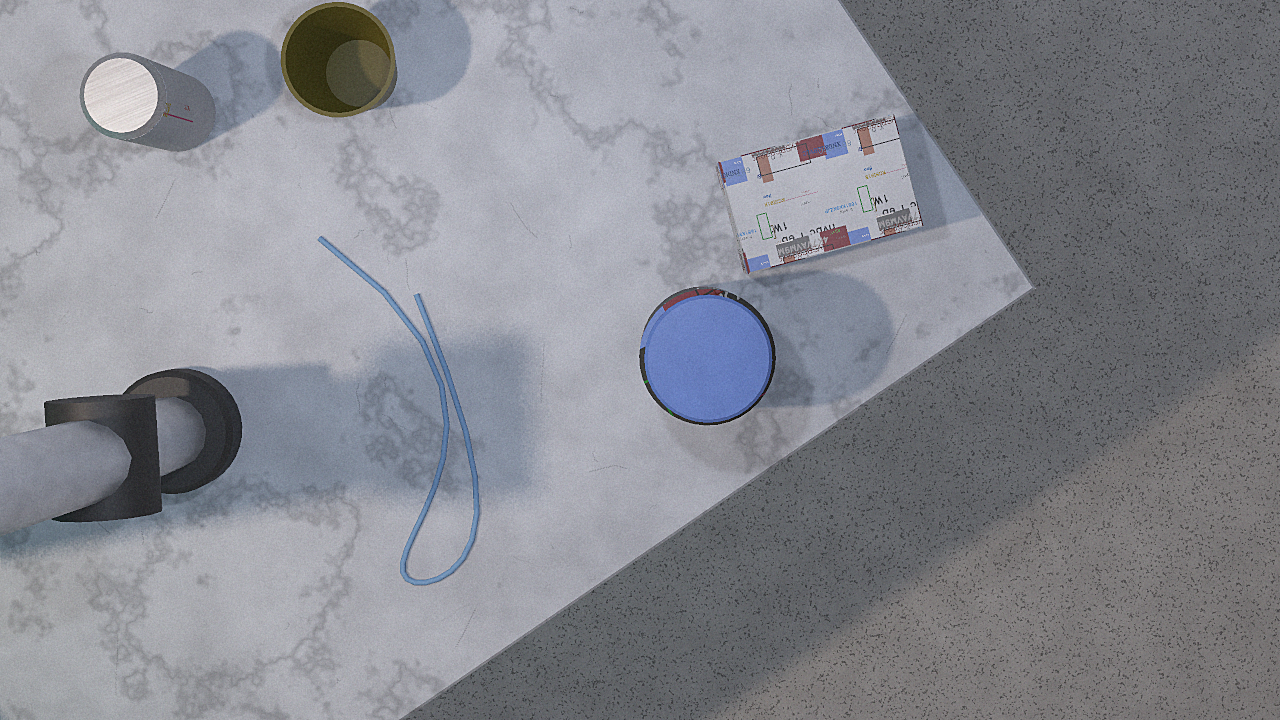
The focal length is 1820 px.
Operator: So how far is the can at (146, 103) from the box at (819, 194)? A rough figure will do.
Robot: 0.4 m.
Operator: depth of the box at (819, 194)
A rough figure will do.
Robot: 1.2 m.
Operator: Which is farther from the spot the photo was taken from, pixel (1255, 607) or pixel (226, 469)?
Robot: Pixel (1255, 607).
Operator: What's the distance to the can at (146, 103) from the camera position? A rough figure will do.
Robot: 1.1 m.
Operator: How far does the camera sit from the cup at (339, 60)? A rough figure will do.
Robot: 1.2 m.
